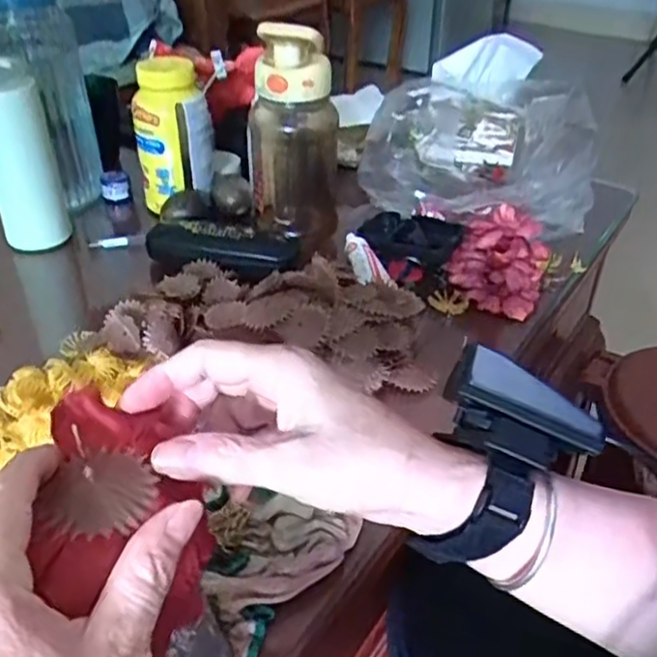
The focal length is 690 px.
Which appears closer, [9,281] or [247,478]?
[247,478]

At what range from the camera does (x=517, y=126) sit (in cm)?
82.3

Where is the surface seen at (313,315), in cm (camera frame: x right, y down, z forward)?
(-1.2, -1.1, 56.3)

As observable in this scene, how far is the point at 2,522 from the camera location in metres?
0.231

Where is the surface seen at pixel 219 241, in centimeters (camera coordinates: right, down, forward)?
(-10.8, -8.7, 69.1)

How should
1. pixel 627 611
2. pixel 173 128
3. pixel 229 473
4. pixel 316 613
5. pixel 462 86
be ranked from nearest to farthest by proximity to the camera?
pixel 229 473, pixel 627 611, pixel 316 613, pixel 173 128, pixel 462 86

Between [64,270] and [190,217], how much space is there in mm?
165

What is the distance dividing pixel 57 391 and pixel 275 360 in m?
0.282

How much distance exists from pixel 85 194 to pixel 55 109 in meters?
0.105

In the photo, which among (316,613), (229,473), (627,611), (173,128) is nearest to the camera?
(229,473)

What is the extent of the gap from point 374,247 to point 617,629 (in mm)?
462

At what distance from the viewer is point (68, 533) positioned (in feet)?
0.854

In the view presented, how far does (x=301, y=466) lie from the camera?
0.959 ft

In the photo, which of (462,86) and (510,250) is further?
(462,86)

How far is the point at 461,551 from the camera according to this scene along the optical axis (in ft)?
1.027

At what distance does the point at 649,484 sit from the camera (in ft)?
2.650

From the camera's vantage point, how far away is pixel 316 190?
756 millimetres

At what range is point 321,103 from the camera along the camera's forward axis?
667mm

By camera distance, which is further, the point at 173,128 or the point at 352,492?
the point at 173,128

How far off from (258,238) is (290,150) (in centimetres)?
9.2

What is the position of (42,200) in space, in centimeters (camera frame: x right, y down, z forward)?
(-30.0, -13.5, 73.1)

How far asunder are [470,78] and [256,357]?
23.62 inches

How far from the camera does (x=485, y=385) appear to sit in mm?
306
